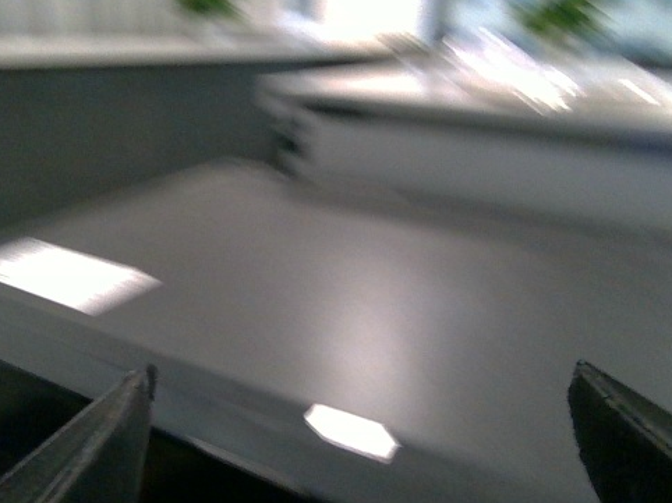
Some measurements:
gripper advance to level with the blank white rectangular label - 30.2 cm.
